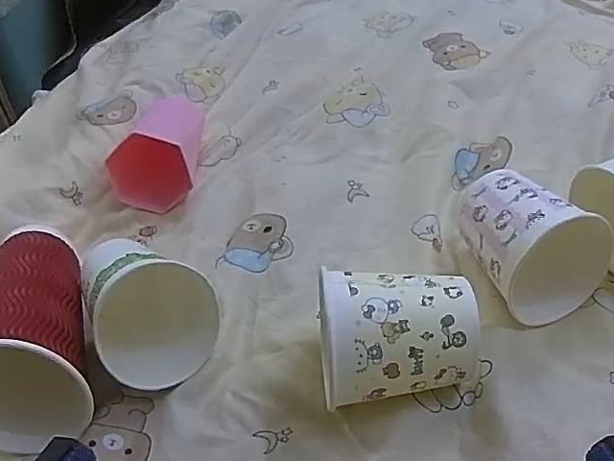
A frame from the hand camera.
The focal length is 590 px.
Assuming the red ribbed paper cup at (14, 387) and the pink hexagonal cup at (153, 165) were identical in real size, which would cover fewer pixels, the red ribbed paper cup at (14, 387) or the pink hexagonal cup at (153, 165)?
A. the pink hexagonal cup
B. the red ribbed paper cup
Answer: A
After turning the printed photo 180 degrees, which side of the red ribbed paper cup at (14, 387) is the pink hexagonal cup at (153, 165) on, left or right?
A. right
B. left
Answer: B
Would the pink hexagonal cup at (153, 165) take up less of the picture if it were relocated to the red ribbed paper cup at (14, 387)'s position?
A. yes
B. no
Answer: B
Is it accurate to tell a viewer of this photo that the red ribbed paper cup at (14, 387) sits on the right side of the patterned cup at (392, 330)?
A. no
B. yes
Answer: A
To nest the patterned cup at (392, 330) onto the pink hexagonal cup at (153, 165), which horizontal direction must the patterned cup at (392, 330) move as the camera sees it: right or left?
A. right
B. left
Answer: B
